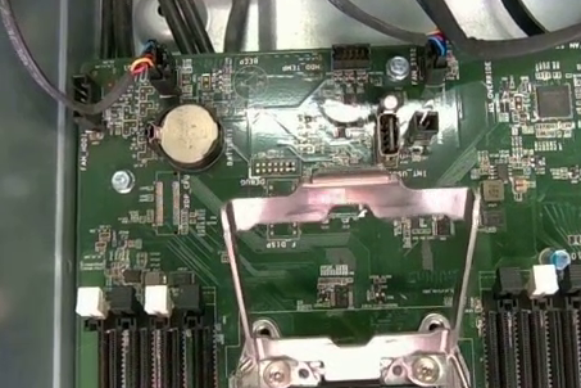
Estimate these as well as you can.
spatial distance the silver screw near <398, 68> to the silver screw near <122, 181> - 4.0 in
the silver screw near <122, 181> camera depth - 6.7 in
